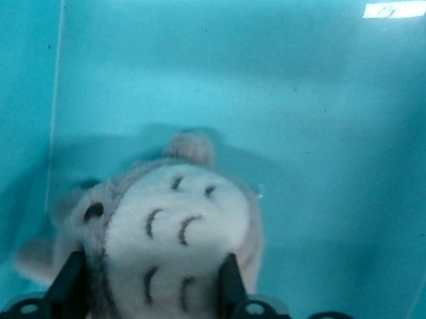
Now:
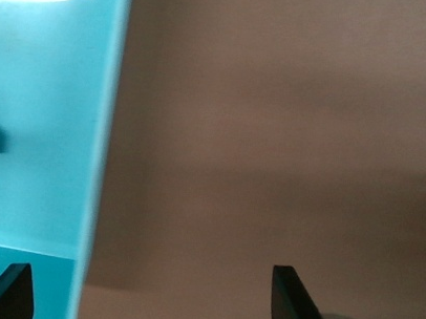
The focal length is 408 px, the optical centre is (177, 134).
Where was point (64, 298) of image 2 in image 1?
out of view
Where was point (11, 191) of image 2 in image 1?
out of view
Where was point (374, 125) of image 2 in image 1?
out of view
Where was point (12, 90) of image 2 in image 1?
[305, 195]
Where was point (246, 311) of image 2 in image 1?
out of view
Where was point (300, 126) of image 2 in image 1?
out of view
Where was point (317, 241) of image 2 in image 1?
out of view
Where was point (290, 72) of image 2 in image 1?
out of view
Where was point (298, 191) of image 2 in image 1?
out of view
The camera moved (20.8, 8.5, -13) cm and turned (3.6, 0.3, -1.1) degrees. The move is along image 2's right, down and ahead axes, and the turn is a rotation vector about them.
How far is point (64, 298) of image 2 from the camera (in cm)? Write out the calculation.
Same point in image 1: out of view, so can't triangulate
Depth by eye ≈ 33.6 cm
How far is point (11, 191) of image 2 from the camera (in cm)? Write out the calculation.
Same point in image 1: out of view, so can't triangulate
Depth by eye ≈ 37.0 cm
